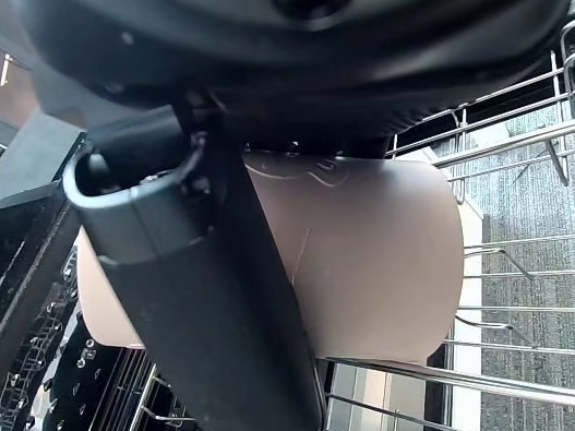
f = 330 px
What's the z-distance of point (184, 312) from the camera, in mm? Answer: It's roughly 64 mm from the lens.
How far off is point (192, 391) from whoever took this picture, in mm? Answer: Depth: 73 mm.
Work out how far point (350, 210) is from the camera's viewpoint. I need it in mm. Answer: Depth: 89 mm.
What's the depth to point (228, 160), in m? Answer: Roughly 0.061 m.
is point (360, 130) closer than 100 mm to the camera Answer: Yes
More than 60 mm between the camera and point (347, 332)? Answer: Yes
